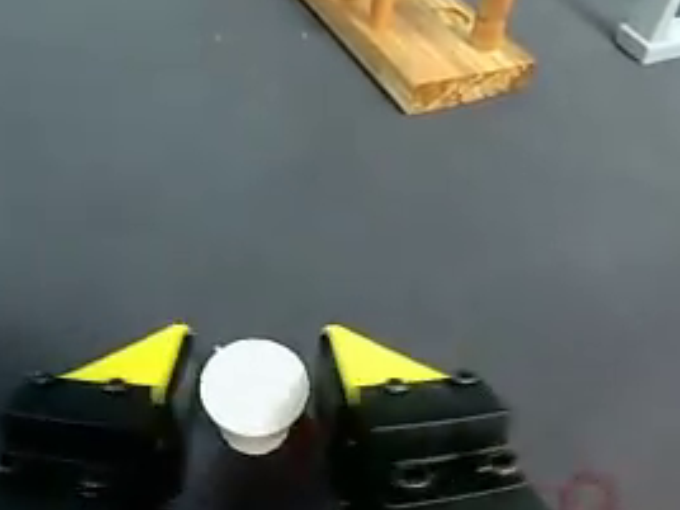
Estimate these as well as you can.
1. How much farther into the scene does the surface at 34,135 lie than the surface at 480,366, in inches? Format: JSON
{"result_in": 1.3}
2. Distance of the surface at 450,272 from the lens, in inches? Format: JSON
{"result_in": 6.3}
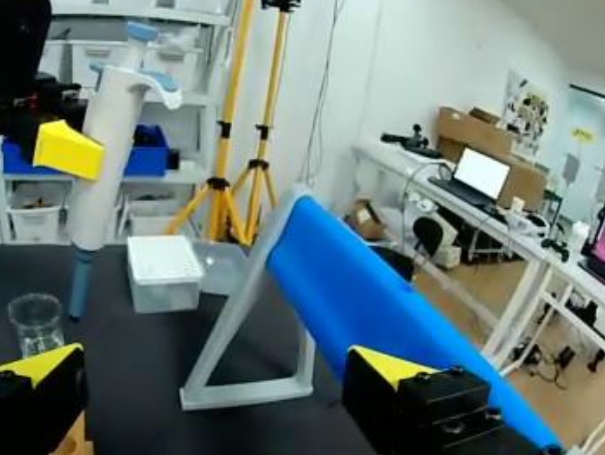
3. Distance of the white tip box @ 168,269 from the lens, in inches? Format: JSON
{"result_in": 20.1}
